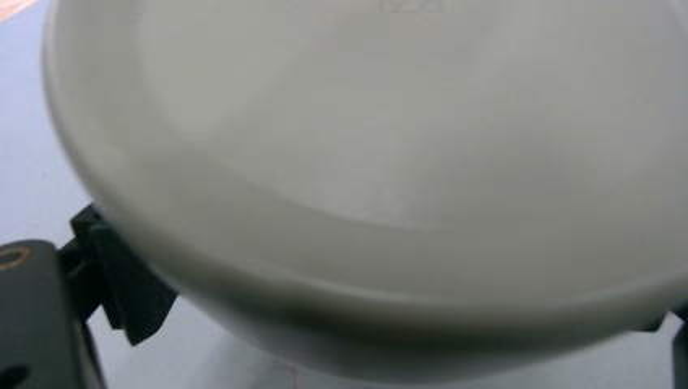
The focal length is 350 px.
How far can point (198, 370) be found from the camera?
0.12m

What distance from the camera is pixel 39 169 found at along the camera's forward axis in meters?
0.17

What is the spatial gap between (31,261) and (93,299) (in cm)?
1.3

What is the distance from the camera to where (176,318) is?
134 millimetres

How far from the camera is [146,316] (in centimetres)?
7.5

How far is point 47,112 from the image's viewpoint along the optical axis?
18.1 centimetres

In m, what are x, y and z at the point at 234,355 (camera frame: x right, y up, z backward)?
(-0.040, -0.058, -0.127)

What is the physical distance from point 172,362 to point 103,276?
7.1 cm

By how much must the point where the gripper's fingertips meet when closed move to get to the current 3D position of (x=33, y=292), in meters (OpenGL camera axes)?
(-0.058, -0.021, 0.048)

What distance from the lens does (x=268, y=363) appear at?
125mm

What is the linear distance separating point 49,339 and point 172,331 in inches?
3.46

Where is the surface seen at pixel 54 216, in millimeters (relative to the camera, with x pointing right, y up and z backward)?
(-129, -10, -155)

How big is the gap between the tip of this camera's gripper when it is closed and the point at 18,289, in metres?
0.08

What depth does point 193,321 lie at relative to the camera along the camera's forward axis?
13.3cm

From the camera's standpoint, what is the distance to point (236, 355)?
127 millimetres

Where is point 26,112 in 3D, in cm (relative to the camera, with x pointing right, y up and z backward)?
(-16.8, 4.4, -18.5)

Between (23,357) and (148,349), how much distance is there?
0.09 meters

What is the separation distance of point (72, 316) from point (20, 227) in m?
0.14

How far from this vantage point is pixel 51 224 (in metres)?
0.15
